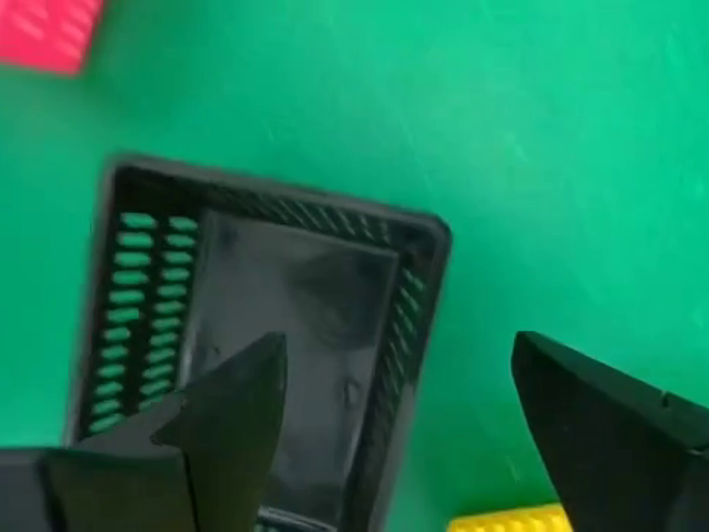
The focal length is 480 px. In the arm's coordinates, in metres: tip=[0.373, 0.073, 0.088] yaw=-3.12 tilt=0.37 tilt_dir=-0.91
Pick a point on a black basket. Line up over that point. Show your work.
Black basket: at (238, 257)
Going straight down, the gripper lands at: (410, 329)
Error right in the picture ≈ -0.075 m
Error up in the picture ≈ 0.018 m
Picture right, in the arm's axes = (cos(yaw), sin(yaw)) = (cos(-3.12), sin(-3.12)) = (-1.000, -0.022)
Picture up, in the arm's axes = (-sin(yaw), cos(yaw)) = (0.022, -1.000)
Move = error right · picture right + error up · picture up = -0.075 · (-1.000, -0.022) + 0.018 · (0.022, -1.000) = (0.075, -0.016) m
New position = tip + move = (0.373, 0.073) + (0.075, -0.016) = (0.448, 0.057) m
Distance to move = √(0.075² + (-0.016)²) = 0.077 m
Lined up before the move (within 0.02 m)? 0.077 ≥ 0.02, so no
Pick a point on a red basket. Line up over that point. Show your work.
Red basket: at (31, 34)
Going straight down, the gripper lands at: (410, 329)
Error right in the picture ≈ -0.142 m
Error up in the picture ≈ 0.100 m
Picture right, in the arm's axes = (cos(yaw), sin(yaw)) = (cos(-3.12), sin(-3.12)) = (-1.000, -0.022)
Picture up, in the arm's axes = (-sin(yaw), cos(yaw)) = (0.022, -1.000)
Move = error right · picture right + error up · picture up = -0.142 · (-1.000, -0.022) + 0.100 · (0.022, -1.000) = (0.144, -0.097) m
New position = tip + move = (0.373, 0.073) + (0.144, -0.097) = (0.517, -0.024) m
Distance to move = √(0.144² + (-0.097)²) = 0.174 m
Lined up before the move (within 0.02 m)? 0.174 ≥ 0.02, so no
